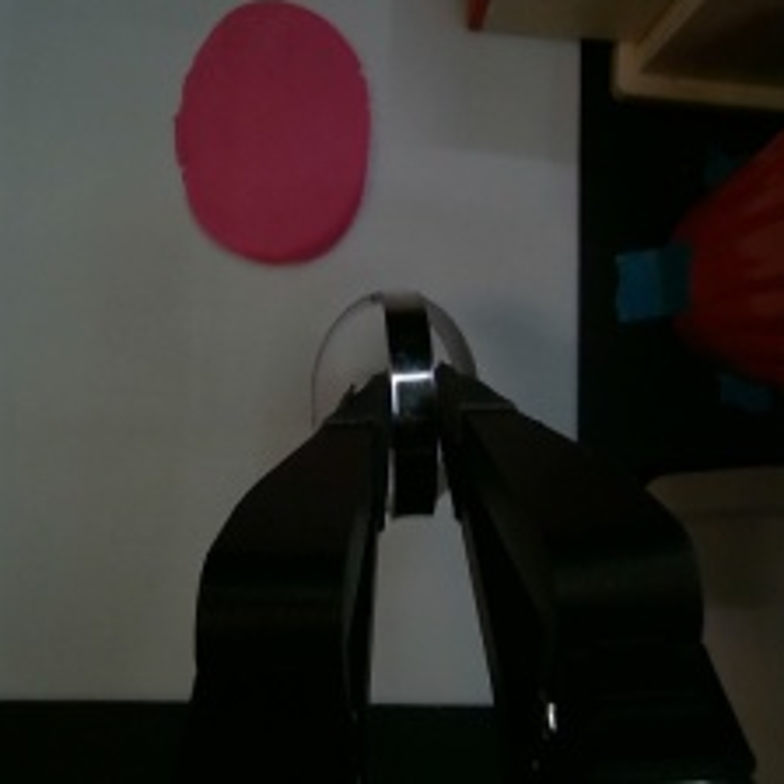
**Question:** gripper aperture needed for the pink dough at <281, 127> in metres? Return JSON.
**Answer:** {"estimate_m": 0.085}

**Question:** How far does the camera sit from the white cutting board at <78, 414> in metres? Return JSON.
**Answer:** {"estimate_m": 0.237}

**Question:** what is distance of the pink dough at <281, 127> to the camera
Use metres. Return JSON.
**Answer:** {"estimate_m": 0.240}

